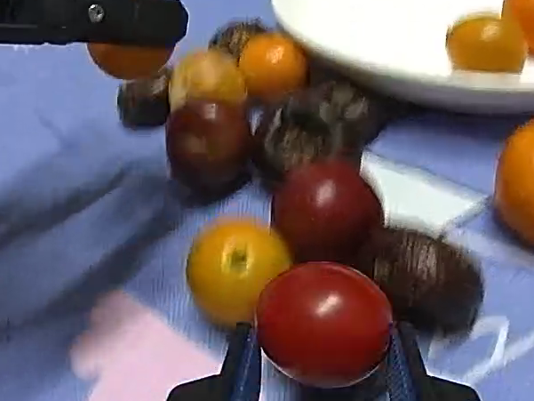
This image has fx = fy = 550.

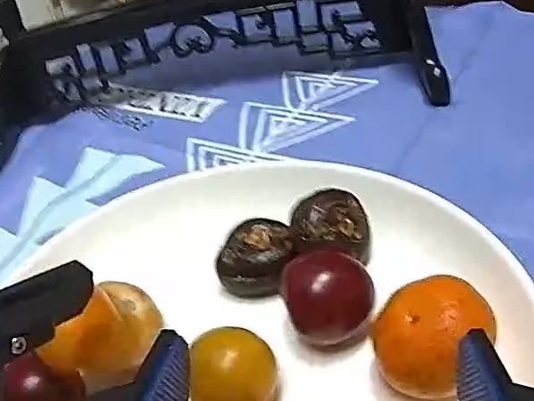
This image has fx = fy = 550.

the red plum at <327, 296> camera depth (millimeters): 207
